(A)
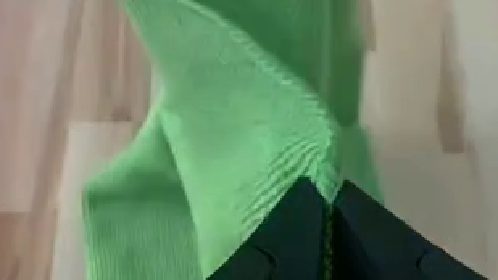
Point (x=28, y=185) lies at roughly 26 centimetres from the camera.
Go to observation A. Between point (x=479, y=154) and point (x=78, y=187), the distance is 20 centimetres.
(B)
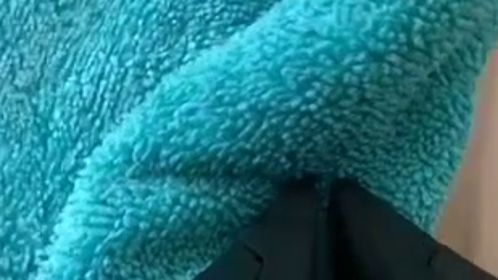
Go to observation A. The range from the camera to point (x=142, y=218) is 25 centimetres.
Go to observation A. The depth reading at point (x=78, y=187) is 26 centimetres.
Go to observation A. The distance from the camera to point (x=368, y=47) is 28 centimetres.
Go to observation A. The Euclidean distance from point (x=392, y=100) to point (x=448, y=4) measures 7 centimetres.
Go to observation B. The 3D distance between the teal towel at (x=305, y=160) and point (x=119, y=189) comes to 3 centimetres.
